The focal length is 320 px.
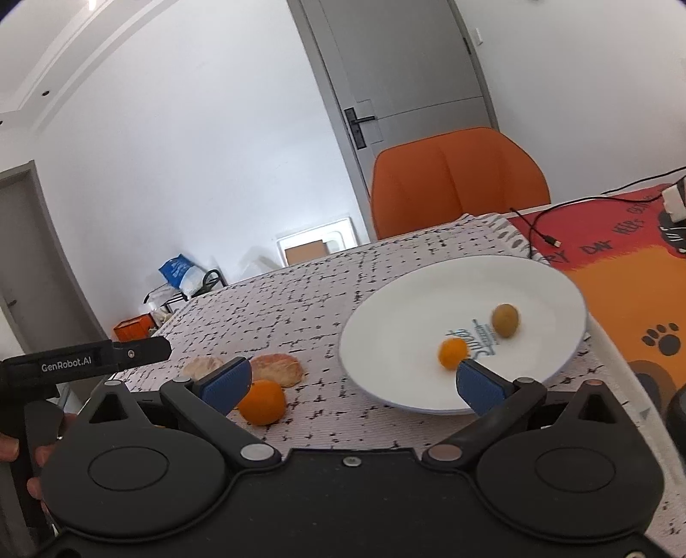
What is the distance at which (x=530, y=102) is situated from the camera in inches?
40.17

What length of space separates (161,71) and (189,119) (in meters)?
0.446

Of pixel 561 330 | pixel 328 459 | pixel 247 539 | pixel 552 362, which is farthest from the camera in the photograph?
pixel 561 330

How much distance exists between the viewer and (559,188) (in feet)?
3.453

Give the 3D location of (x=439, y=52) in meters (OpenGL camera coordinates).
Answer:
(0.465, 1.236, -1.342)

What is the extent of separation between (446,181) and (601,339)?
67.4 cm

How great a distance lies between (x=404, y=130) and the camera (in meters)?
1.554

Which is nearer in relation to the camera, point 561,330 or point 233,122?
point 561,330

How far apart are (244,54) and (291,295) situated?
1.707 metres

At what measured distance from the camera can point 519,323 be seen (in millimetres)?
248

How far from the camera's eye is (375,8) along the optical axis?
125.5cm

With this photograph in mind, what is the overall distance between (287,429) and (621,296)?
1.107 ft

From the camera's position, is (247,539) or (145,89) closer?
(247,539)

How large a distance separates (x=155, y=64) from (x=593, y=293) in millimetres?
2403

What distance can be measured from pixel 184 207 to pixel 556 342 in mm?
2133

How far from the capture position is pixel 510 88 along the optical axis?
1128mm

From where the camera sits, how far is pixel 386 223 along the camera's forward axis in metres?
0.739

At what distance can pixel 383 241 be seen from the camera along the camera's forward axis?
578 millimetres

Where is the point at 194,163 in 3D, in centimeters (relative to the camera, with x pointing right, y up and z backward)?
(-97.7, 74.1, -171.9)

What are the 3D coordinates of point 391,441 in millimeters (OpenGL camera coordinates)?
(27, -108, -200)

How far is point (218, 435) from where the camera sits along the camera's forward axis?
6.0 cm

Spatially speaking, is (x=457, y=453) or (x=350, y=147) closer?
(x=457, y=453)

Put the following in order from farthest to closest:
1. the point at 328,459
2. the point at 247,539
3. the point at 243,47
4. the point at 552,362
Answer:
the point at 243,47 → the point at 552,362 → the point at 328,459 → the point at 247,539
